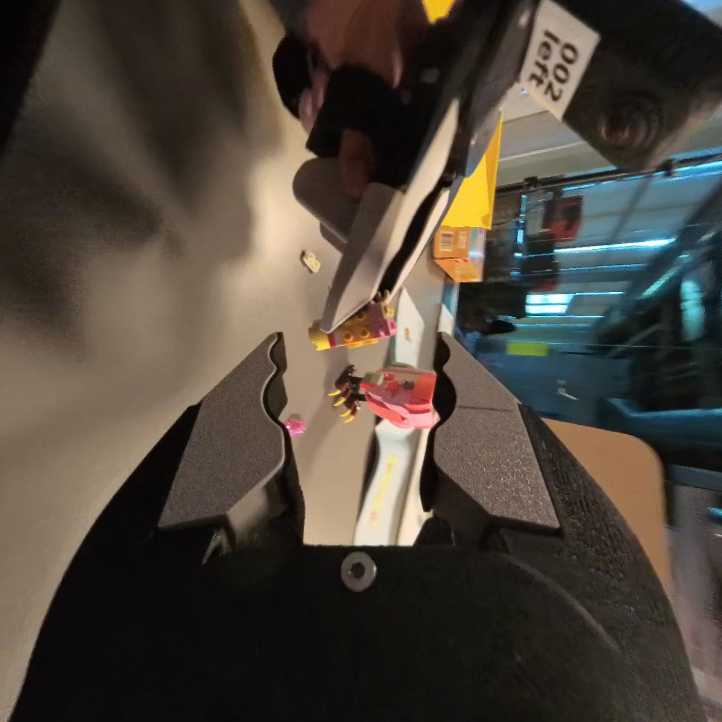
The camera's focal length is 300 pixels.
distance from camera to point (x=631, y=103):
12.3 centimetres
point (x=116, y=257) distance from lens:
11.9 centimetres
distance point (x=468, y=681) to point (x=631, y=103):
19.4 centimetres
